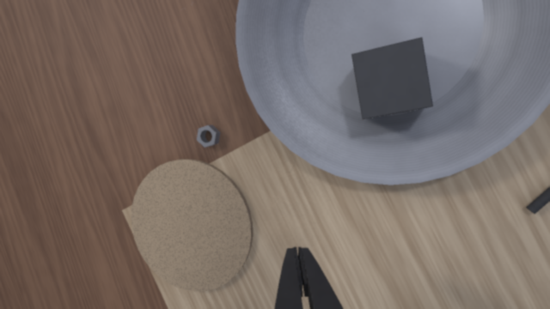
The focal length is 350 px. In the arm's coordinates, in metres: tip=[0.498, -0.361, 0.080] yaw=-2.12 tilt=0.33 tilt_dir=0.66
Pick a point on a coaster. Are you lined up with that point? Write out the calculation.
Coaster: at (192, 225)
Spot straight below the gripper: (321, 212)
Gap right in the picture ≈ -0.088 m
Gap up in the picture ≈ -0.013 m
Picture right, in the arm's axes = (cos(yaw), sin(yaw)) = (cos(-2.12), sin(-2.12)) = (-0.522, -0.853)
Picture up, in the arm's axes = (-sin(yaw), cos(yaw)) = (0.853, -0.522)
Move = gap right · picture right + gap up · picture up = -0.088 · (-0.522, -0.853) + (-0.013) · (0.853, -0.522) = (0.035, 0.082) m
Goal = tip + move = (0.498, -0.361) + (0.035, 0.082) = (0.533, -0.279) m
Length of the move = √(0.035² + 0.082²) = 0.089 m
Lined up (within 0.02 m)? 0.089 ≥ 0.02, so no
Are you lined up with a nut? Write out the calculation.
Nut: at (203, 138)
Spot straight below the gripper: (321, 212)
Gap right in the picture ≈ -0.078 m
Gap up in the picture ≈ 0.046 m
Picture right, in the arm's axes = (cos(yaw), sin(yaw)) = (cos(-2.12), sin(-2.12)) = (-0.522, -0.853)
Picture up, in the arm's axes = (-sin(yaw), cos(yaw)) = (0.853, -0.522)
Move = gap right · picture right + gap up · picture up = -0.078 · (-0.522, -0.853) + 0.046 · (0.853, -0.522) = (0.080, 0.043) m
Goal = tip + move = (0.498, -0.361) + (0.080, 0.043) = (0.578, -0.318) m
Length of the move = √(0.080² + 0.043²) = 0.091 m
Lined up (within 0.02 m)? 0.091 ≥ 0.02, so no
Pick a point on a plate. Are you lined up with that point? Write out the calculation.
Plate: at (465, 69)
Spot straight below the gripper: (321, 212)
Gap right in the picture ≈ 0.076 m
Gap up in the picture ≈ 0.081 m
Picture right, in the arm's axes = (cos(yaw), sin(yaw)) = (cos(-2.12), sin(-2.12)) = (-0.522, -0.853)
Picture up, in the arm's axes = (-sin(yaw), cos(yaw)) = (0.853, -0.522)
Move = gap right · picture right + gap up · picture up = 0.076 · (-0.522, -0.853) + 0.081 · (0.853, -0.522) = (0.029, -0.107) m
Goal = tip + move = (0.498, -0.361) + (0.029, -0.107) = (0.527, -0.468) m
Length of the move = √(0.029² + (-0.107)²) = 0.111 m
Lined up (within 0.02 m)? 0.111 ≥ 0.02, so no
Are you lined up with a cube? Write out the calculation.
Cube: at (392, 79)
Spot straight below the gripper: (321, 212)
Gap right in the picture ≈ 0.039 m
Gap up in the picture ≈ 0.074 m
Picture right, in the arm's axes = (cos(yaw), sin(yaw)) = (cos(-2.12), sin(-2.12)) = (-0.522, -0.853)
Picture up, in the arm's axes = (-sin(yaw), cos(yaw)) = (0.853, -0.522)
Move = gap right · picture right + gap up · picture up = 0.039 · (-0.522, -0.853) + 0.074 · (0.853, -0.522) = (0.043, -0.072) m
Goal = tip + move = (0.498, -0.361) + (0.043, -0.072) = (0.541, -0.433) m
Length of the move = √(0.043² + (-0.072)²) = 0.084 m
Lined up (within 0.02 m)? 0.084 ≥ 0.02, so no
